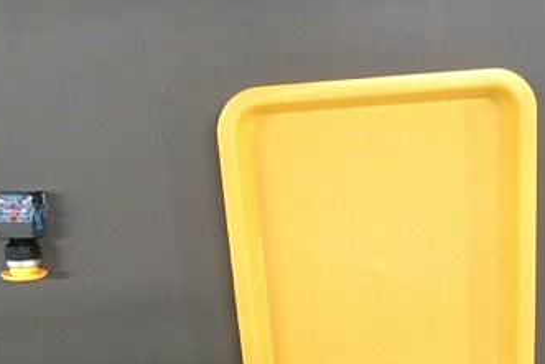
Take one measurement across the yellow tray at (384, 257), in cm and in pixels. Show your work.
True size ≈ 26.6 cm
Opposite edges: (232, 272), (536, 249)
Size in pixels = √((536 − 232)² + (272 − 249)²) = 305 px
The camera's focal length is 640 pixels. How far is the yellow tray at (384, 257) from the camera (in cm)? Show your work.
Distance = focal length × true size ÷ size in pixels = 640 × 26.6 ÷ 305 = 55.8 cm
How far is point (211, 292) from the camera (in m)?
0.594
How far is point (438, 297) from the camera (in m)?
0.591
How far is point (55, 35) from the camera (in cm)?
53.8
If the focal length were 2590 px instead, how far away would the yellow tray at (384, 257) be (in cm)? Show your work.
Distance = focal length × true size ÷ size in pixels = 2590 × 26.6 ÷ 305 = 225.9 cm
